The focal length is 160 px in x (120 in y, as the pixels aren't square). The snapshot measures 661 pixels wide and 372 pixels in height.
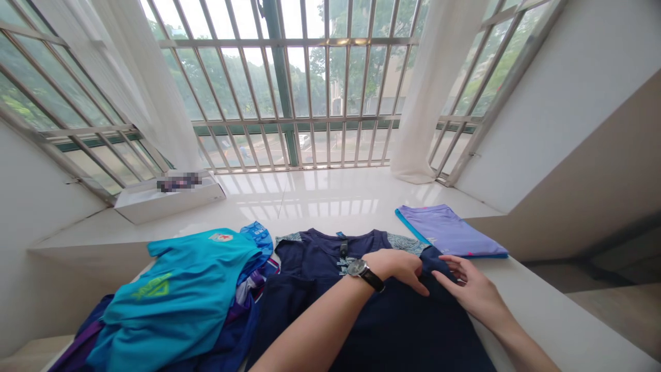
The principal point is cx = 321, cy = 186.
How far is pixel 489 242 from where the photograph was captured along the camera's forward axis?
0.393m

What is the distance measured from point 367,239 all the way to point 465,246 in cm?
22.9

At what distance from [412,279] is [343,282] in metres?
0.129

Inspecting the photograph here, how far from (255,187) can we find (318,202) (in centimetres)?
56.0

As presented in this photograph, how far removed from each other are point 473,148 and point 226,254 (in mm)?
1074

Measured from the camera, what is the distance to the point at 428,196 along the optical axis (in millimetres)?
1046

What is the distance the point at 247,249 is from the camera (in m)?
0.391

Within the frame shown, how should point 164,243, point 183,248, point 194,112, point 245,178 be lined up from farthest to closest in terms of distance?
1. point 245,178
2. point 194,112
3. point 164,243
4. point 183,248

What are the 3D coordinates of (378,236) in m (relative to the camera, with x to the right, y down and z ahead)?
(0.163, 0.193, 0.461)

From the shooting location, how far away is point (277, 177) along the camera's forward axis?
1.248 metres

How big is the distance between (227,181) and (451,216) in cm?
137.4

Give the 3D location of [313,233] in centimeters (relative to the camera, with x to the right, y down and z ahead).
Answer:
(-2.6, 19.2, 48.1)

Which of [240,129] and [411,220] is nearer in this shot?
[411,220]

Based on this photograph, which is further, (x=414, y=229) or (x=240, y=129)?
(x=240, y=129)

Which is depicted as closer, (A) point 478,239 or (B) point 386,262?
(B) point 386,262

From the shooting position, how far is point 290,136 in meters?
1.047

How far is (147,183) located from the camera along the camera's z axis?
0.936 m

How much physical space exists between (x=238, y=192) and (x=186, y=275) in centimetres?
119.3

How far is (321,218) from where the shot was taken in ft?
5.209

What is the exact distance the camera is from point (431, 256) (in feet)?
1.187

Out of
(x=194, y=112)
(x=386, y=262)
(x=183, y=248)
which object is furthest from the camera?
(x=194, y=112)

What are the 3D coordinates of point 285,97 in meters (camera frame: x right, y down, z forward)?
(-0.204, -0.644, 0.889)

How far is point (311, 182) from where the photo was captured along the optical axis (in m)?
1.270
